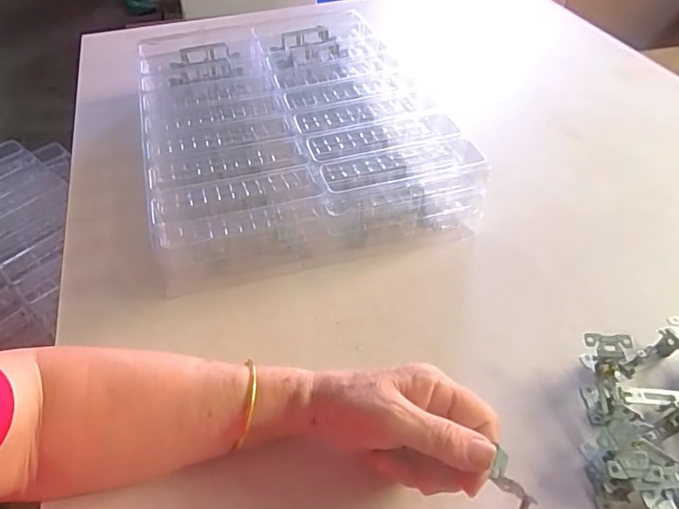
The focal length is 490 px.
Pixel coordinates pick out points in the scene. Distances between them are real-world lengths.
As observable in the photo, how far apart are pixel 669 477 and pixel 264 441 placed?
278mm

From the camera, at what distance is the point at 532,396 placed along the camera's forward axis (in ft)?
1.413

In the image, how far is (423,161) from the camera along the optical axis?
1.813ft

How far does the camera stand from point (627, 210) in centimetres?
60.1

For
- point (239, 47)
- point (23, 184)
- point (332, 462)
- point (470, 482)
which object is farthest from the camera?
point (23, 184)

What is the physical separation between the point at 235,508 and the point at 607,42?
3.145 ft

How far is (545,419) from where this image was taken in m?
0.418

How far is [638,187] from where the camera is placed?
0.627 metres

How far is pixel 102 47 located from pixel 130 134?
0.973ft

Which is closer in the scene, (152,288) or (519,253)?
(152,288)

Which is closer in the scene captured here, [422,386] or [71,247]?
[422,386]

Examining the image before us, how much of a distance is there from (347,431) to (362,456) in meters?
0.046

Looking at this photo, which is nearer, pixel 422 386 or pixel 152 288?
pixel 422 386

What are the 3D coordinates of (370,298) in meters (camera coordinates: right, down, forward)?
(0.029, 0.043, 0.492)

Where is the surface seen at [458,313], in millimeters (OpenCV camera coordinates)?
(112, 57, 484)

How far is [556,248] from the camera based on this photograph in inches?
22.14

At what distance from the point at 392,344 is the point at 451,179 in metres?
0.183

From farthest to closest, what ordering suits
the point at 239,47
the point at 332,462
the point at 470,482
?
1. the point at 239,47
2. the point at 332,462
3. the point at 470,482

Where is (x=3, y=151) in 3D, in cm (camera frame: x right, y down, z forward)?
(-63.8, -19.6, 87.9)

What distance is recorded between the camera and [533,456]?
1.295 feet

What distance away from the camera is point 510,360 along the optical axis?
454mm

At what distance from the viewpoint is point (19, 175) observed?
2.778ft

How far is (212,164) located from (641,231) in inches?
19.00
